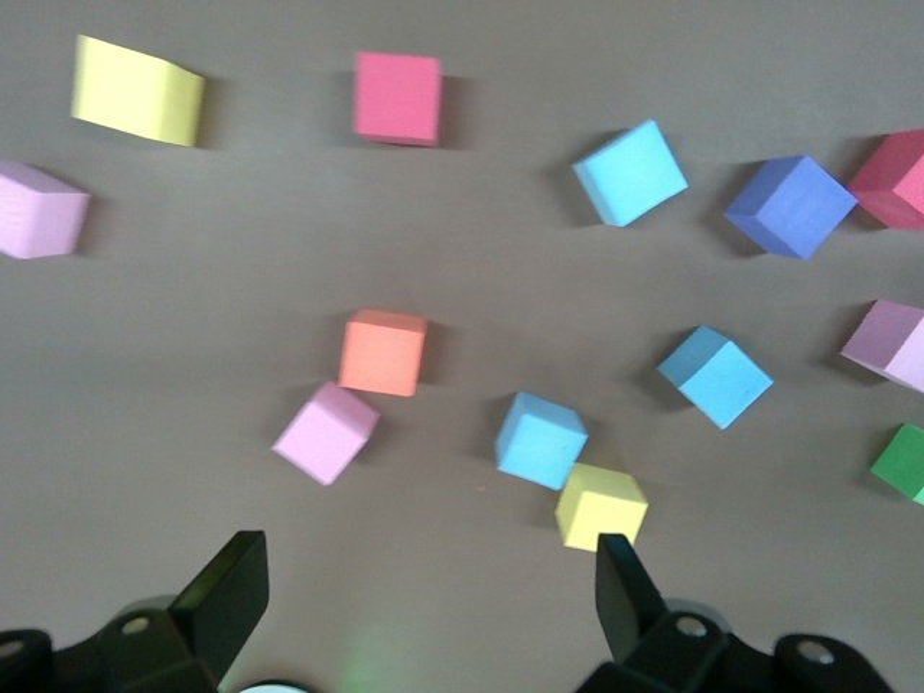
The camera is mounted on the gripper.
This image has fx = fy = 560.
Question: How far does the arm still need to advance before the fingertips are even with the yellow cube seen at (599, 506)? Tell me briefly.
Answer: Something like 35.1 cm.

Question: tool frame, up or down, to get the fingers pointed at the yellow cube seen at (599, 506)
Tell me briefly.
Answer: It's down.

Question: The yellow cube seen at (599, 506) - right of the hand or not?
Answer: yes

